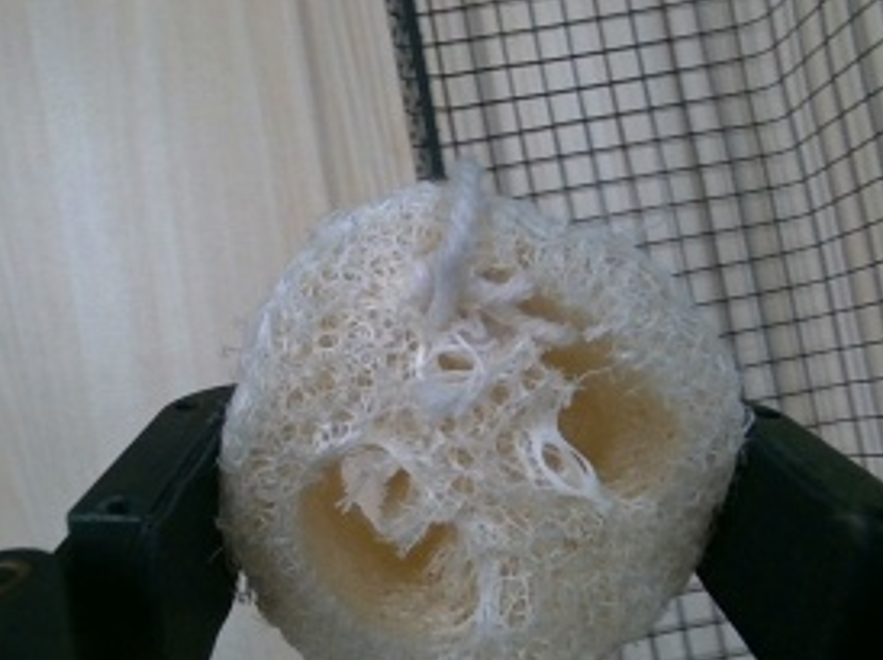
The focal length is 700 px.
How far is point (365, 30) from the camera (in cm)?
26.9
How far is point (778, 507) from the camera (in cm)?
7.2
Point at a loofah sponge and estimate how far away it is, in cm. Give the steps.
Pixel: (478, 449)
Edges: (244, 358), (698, 553)
Span in the image = √((698 − 244)² + (553 − 358)²) = 494 px
Real span ≈ 5.0 cm
Depth = focal length × real span ÷ span in the image = 700 × 5.0 ÷ 494 = 7.1 cm
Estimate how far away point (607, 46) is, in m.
0.27
